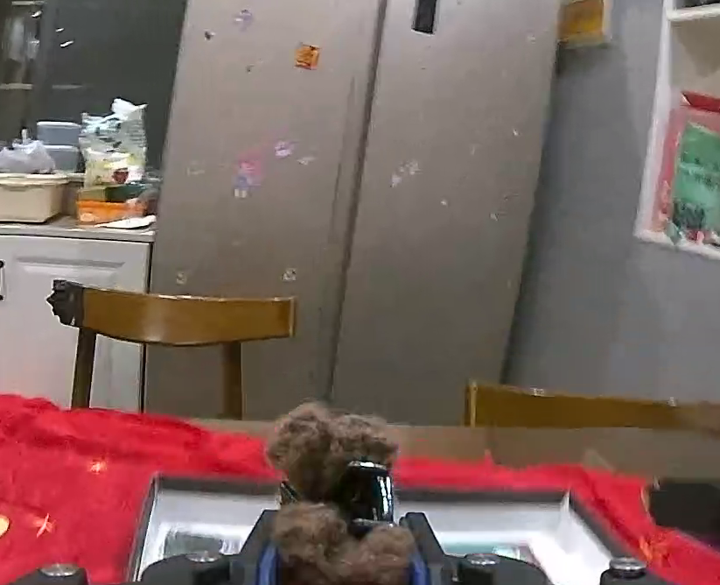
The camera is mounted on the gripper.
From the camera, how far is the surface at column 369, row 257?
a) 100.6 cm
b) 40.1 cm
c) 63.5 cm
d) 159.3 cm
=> d
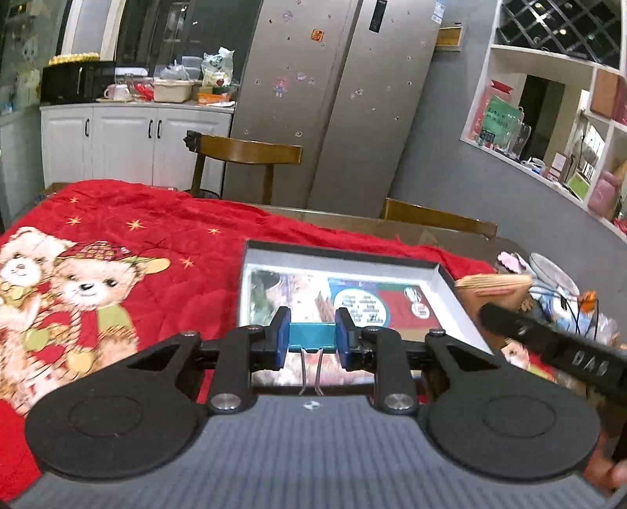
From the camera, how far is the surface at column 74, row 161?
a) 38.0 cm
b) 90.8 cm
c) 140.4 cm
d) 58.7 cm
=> c
